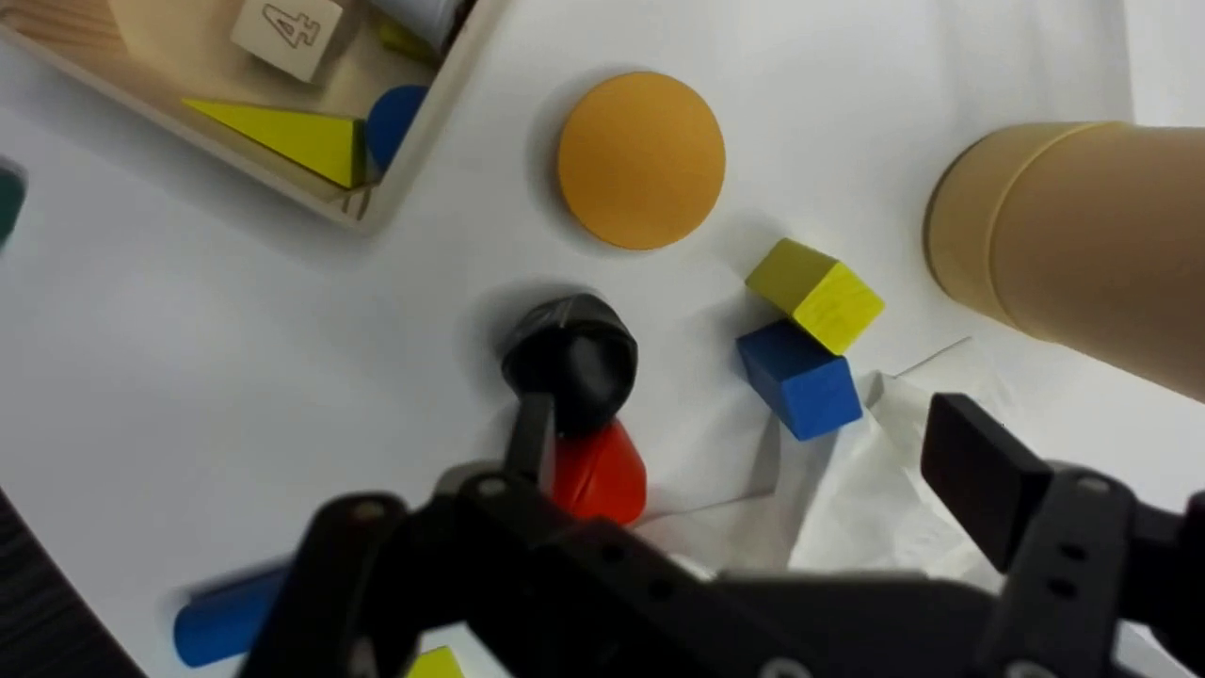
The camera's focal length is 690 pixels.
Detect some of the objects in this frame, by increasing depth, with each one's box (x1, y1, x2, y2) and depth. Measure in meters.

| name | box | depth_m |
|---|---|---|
| beige cylindrical container | [925, 122, 1205, 401] | 0.249 |
| yellow triangular block | [184, 99, 365, 188] | 0.262 |
| wooden box | [0, 0, 508, 231] | 0.267 |
| green object | [0, 167, 25, 248] | 0.270 |
| black plastic object | [502, 294, 637, 437] | 0.282 |
| wooden number block | [747, 238, 885, 355] | 0.282 |
| red plastic object | [552, 420, 647, 525] | 0.285 |
| orange round lid | [557, 73, 726, 250] | 0.294 |
| blue cube | [737, 319, 862, 441] | 0.297 |
| white tissue | [636, 340, 1011, 587] | 0.326 |
| blue cylinder | [173, 569, 287, 668] | 0.329 |

